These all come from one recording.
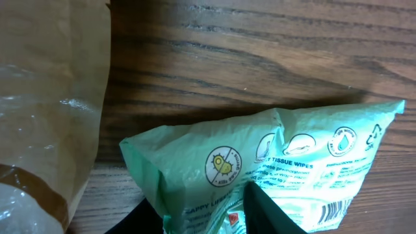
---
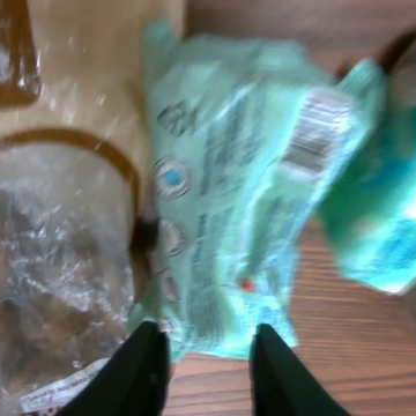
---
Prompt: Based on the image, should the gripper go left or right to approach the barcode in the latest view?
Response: right

